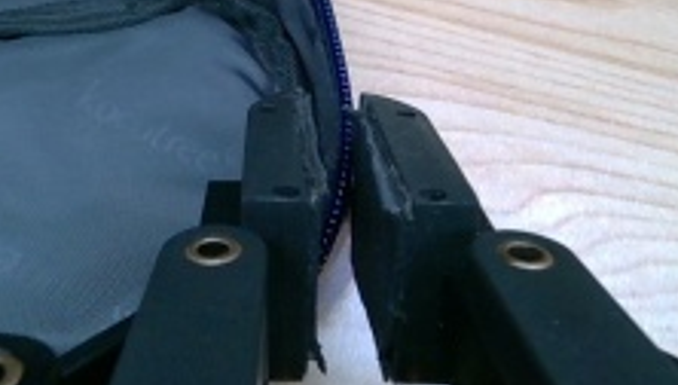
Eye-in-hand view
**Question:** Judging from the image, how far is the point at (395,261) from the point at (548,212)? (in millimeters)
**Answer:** ~92 mm

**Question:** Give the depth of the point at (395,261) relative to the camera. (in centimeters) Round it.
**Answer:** Estimated at 8 cm.

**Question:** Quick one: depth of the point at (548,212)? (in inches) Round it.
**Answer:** About 6 in.

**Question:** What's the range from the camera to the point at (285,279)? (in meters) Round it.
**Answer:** Somewhere near 0.08 m.

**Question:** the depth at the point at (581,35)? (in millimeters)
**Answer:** The point at (581,35) sits about 191 mm away.

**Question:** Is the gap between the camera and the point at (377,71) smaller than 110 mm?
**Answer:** no

